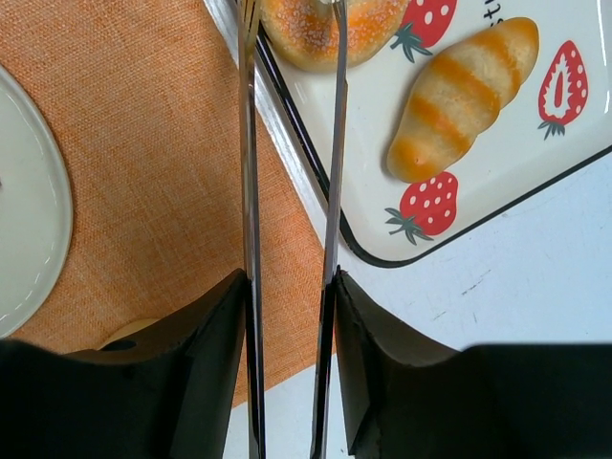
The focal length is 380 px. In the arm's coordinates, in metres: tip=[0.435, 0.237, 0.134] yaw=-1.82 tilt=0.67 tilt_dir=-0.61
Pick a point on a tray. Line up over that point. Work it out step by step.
Tray: at (368, 153)
Going straight down, the gripper lands at: (255, 221)
Offset right in the picture ≈ 0.081 m
Offset up in the picture ≈ 0.042 m
Picture right, in the arm's axes = (cos(yaw), sin(yaw)) = (cos(-1.82), sin(-1.82)) = (-0.247, -0.969)
Picture up, in the arm's axes = (-sin(yaw), cos(yaw)) = (0.969, -0.247)
Move = offset right · picture right + offset up · picture up = 0.081 · (-0.247, -0.969) + 0.042 · (0.969, -0.247) = (0.021, -0.089) m
New position = tip + move = (0.435, 0.237) + (0.021, -0.089) = (0.456, 0.148) m
Distance to move = √(0.021² + (-0.089)²) = 0.091 m
Lined up to begin with (within 0.02 m)? 0.091 ≥ 0.02, so no
